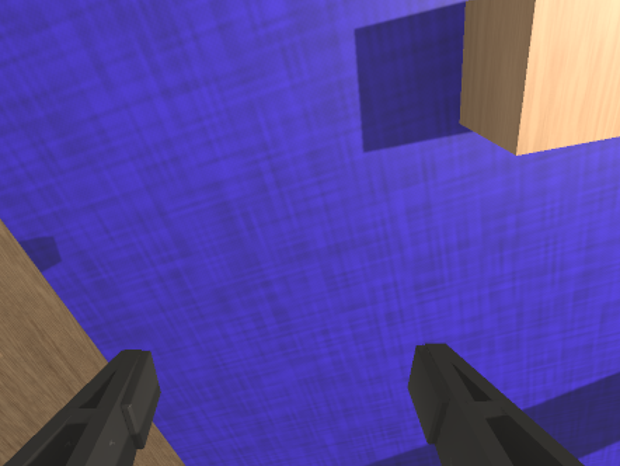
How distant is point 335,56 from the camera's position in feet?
0.595

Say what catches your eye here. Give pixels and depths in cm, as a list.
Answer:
- block [577, 56]: 14.4 cm

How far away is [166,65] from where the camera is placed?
174 mm

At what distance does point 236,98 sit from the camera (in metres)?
0.184

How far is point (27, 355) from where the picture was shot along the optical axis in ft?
4.057

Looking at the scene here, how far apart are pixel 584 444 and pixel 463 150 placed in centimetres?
28.5

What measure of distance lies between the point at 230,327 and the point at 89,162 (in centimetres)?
12.3

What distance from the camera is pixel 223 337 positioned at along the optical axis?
248 mm

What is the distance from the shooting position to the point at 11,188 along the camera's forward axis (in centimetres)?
19.0

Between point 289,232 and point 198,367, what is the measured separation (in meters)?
0.115

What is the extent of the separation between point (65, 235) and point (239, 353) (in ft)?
0.408

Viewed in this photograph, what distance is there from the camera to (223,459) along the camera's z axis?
307 millimetres

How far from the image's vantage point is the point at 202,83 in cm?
17.9

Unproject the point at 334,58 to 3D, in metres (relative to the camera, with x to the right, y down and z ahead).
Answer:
(0.009, -0.075, 0.181)

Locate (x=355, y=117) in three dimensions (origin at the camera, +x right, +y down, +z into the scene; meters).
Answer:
(0.020, -0.053, 0.194)
